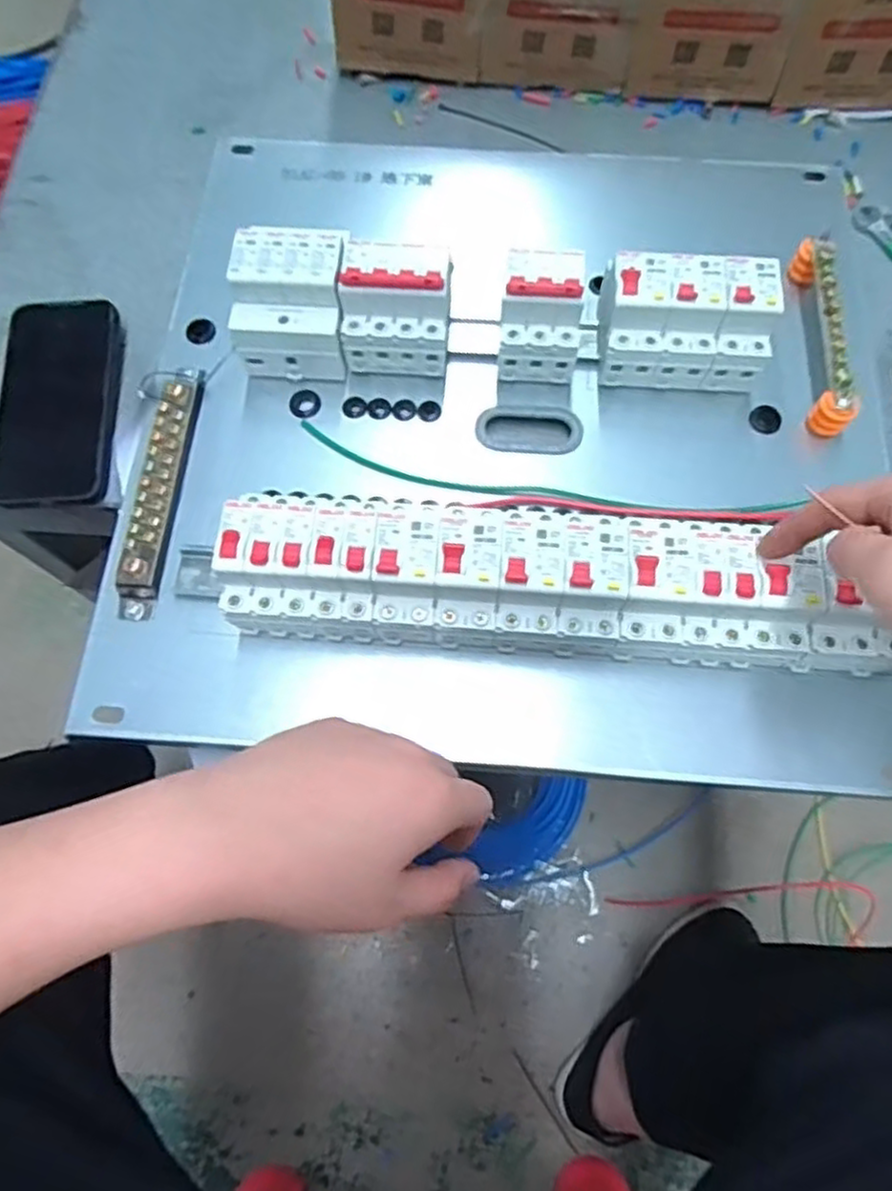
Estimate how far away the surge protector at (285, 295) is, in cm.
50.6
